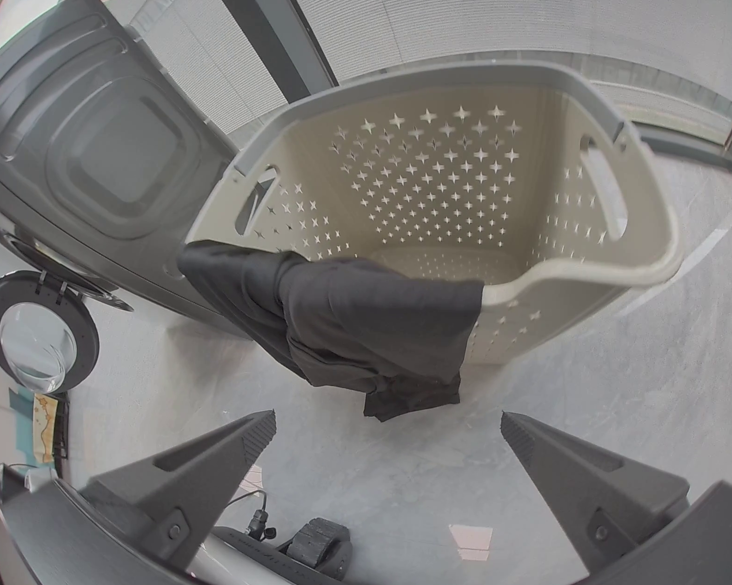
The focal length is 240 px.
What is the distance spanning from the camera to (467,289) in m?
0.123

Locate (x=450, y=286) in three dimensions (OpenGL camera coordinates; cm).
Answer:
(4.6, 0.3, -12.7)

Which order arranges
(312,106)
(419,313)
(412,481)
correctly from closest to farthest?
(419,313), (312,106), (412,481)

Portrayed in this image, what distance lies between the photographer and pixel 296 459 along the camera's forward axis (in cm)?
43.3

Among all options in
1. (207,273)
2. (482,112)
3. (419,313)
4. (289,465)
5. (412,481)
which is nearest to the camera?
(419,313)

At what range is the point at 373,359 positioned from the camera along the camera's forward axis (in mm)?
224

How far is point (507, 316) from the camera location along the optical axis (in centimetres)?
14.7

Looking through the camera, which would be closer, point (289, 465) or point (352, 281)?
point (352, 281)

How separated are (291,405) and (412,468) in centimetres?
28.1

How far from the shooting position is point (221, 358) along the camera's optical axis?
0.622 meters

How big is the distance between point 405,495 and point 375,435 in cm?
12.1

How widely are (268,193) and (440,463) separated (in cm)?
49.1

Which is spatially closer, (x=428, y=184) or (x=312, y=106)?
(x=312, y=106)

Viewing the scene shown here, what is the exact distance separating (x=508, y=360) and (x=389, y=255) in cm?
33.1

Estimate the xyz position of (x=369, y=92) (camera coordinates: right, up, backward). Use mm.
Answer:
(1, 239, -238)

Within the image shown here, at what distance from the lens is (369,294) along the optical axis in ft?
0.474

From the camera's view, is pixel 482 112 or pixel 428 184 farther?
pixel 428 184

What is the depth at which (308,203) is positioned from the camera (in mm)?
368

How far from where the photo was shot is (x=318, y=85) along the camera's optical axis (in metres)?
0.488

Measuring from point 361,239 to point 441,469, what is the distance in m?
0.460

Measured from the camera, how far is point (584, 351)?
31.6 cm

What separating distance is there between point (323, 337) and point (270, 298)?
0.052 m

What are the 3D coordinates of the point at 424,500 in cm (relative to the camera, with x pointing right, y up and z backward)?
(9.5, -35.4, -32.3)
